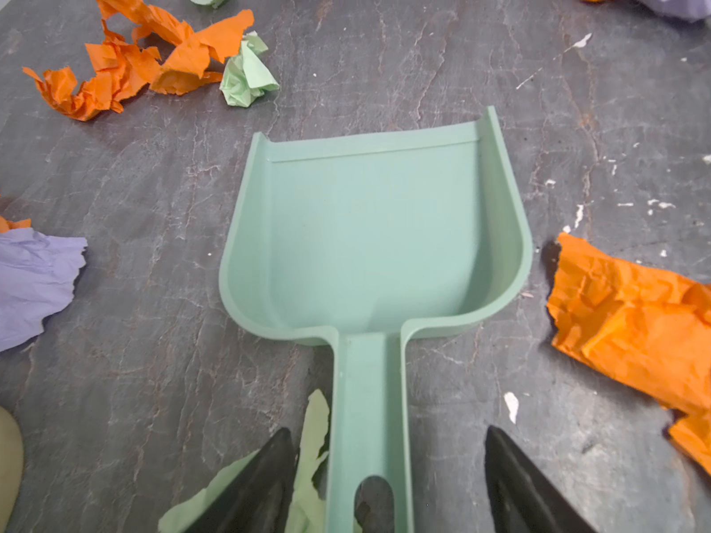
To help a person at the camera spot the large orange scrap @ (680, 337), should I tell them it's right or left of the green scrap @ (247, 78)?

right

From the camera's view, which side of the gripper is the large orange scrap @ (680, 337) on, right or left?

right

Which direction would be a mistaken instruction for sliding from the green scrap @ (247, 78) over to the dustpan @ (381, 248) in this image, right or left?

left

